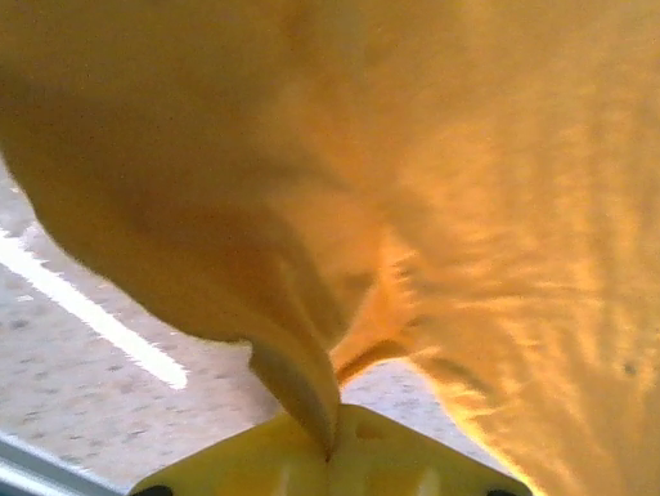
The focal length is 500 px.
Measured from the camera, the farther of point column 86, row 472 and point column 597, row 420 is point column 597, row 420.
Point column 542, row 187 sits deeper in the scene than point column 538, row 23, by 1.4 inches.
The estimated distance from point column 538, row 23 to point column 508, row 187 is 2.4 inches.
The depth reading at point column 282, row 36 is 5.7 inches.
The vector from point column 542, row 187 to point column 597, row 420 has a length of 7.5 inches.
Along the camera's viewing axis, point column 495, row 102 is 7.3 inches out.
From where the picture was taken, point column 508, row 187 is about 8.2 inches away.
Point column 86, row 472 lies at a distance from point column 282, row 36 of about 6.8 inches.
